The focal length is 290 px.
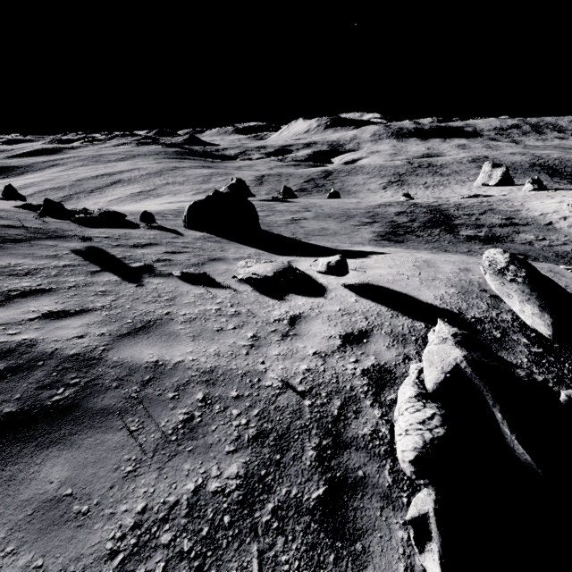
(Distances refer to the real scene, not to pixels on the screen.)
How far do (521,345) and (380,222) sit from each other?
16389 millimetres

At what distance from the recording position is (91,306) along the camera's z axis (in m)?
4.34

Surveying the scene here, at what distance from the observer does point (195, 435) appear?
8.48ft

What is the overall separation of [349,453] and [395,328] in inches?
96.6

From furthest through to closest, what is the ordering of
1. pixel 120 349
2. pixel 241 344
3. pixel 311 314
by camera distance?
pixel 311 314, pixel 241 344, pixel 120 349

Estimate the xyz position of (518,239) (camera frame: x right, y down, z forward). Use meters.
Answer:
(14.42, -2.91, 17.72)

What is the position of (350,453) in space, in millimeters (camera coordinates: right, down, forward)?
(573, 1483, 2531)

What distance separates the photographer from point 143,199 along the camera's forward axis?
2413 inches

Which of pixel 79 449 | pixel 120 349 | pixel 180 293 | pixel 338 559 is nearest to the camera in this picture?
pixel 338 559

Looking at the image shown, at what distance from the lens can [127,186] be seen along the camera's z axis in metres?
78.0

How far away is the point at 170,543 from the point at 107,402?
1426 mm

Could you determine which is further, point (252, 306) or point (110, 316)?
point (252, 306)

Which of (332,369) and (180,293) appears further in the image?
(180,293)

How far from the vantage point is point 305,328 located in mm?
4445

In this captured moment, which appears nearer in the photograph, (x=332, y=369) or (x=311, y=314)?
(x=332, y=369)

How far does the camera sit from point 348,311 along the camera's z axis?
16.7 feet

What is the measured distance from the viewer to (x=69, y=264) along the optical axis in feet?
19.4

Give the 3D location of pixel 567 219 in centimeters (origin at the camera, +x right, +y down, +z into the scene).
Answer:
(2145, -508, 2183)

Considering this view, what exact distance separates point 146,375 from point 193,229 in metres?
9.92

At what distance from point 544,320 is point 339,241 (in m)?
9.88

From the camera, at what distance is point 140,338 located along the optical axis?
146 inches

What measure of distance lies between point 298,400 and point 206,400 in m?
0.96

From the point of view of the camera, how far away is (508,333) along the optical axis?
448cm
